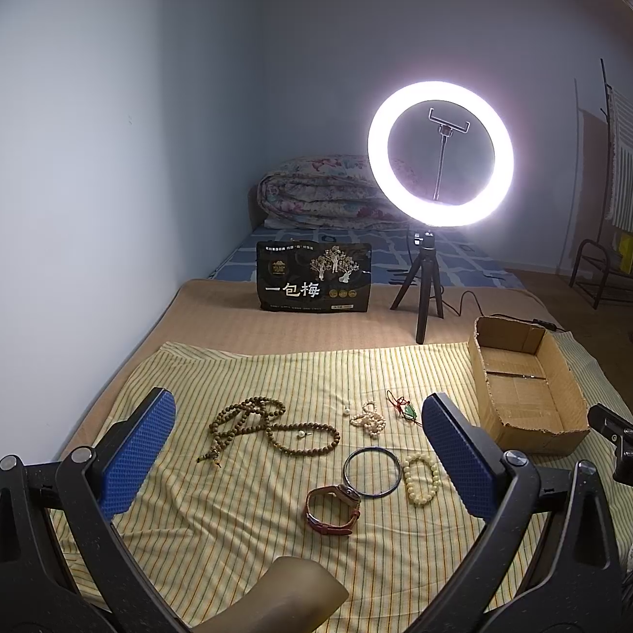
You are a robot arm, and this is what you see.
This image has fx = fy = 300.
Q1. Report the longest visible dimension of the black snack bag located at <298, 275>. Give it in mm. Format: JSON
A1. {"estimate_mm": 234}

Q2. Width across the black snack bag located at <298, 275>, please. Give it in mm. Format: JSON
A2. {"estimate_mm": 145}

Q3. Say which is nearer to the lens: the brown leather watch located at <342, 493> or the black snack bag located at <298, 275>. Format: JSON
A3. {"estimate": "brown leather watch"}

